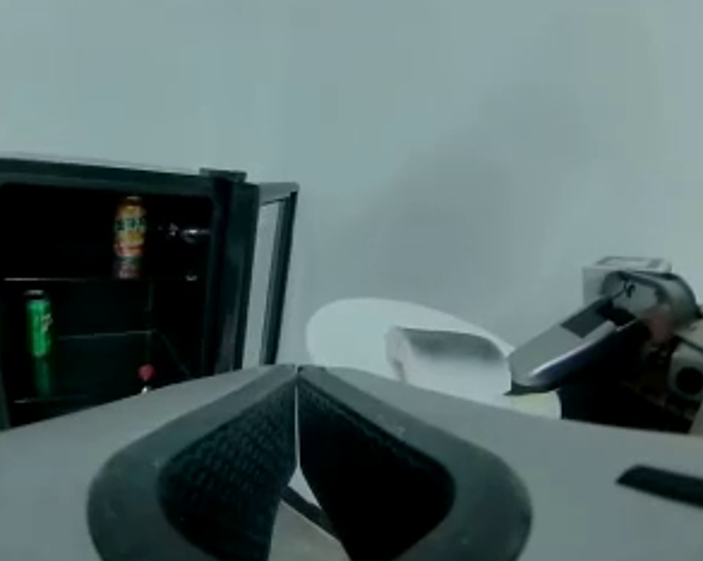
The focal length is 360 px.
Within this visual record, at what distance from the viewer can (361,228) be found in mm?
825

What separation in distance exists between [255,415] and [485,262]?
0.681 m

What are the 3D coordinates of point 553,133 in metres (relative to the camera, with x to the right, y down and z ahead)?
(0.378, -0.251, 0.602)

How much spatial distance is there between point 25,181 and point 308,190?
25.13 inches

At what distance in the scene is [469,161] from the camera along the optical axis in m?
0.686

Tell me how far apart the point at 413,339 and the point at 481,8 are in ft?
2.385

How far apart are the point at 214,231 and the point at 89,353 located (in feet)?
1.425

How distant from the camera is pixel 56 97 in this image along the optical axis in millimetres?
531

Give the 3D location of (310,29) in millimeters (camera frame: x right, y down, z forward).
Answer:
(-88, -644, 788)

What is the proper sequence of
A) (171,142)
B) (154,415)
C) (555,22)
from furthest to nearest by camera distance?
1. (171,142)
2. (555,22)
3. (154,415)

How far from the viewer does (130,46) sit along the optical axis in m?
0.618

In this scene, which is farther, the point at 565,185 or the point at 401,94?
the point at 401,94

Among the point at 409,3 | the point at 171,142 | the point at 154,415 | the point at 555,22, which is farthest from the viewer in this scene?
the point at 171,142

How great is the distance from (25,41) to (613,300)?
0.967 meters

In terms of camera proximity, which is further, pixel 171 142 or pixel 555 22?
pixel 171 142

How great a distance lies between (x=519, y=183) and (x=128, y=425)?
71.4 centimetres

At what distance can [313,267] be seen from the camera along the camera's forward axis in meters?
0.904

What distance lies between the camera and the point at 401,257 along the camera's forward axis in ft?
2.594

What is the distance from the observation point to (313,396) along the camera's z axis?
0.345 feet

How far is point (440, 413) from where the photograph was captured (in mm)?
88

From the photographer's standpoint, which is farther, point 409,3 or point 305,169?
point 305,169

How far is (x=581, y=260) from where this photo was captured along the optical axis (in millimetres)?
625

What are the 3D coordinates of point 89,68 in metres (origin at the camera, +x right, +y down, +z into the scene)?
(-0.562, -0.444, 0.564)
